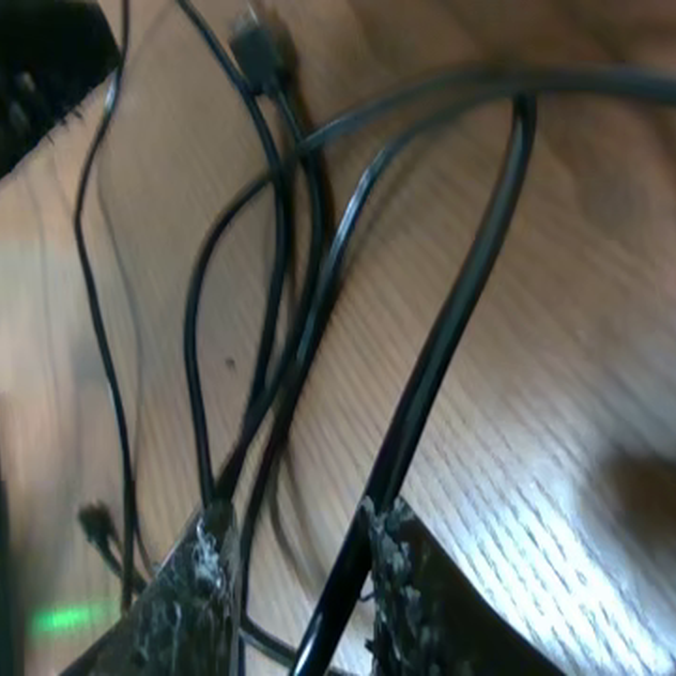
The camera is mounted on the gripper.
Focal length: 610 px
- L/R offset from the jaws to the black plug at (260, 44): 1.2cm left
- L/R offset from the jaws to the wooden side board at (652, 481): 6.1cm right
- forward fingertip travel left to the black plug at (260, 44): 16.8cm
- the wooden side board at (652, 481) distance along gripper axis: 1.0cm
- Tool tip up/down in camera frame to the black plug at (260, 44): up
